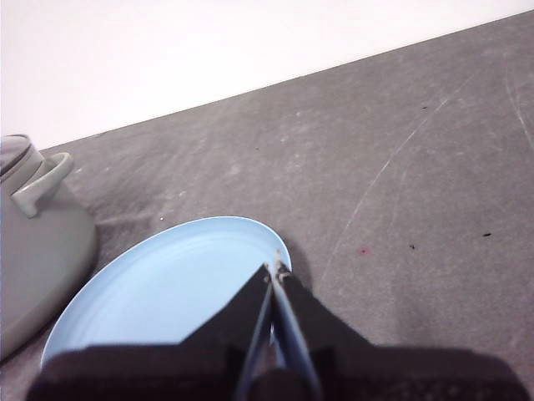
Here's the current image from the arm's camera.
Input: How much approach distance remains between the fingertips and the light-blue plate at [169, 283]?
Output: about 0.172 metres
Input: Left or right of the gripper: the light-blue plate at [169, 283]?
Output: left
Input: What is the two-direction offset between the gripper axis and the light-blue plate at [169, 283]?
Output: 0.092 metres left / 0.120 metres down
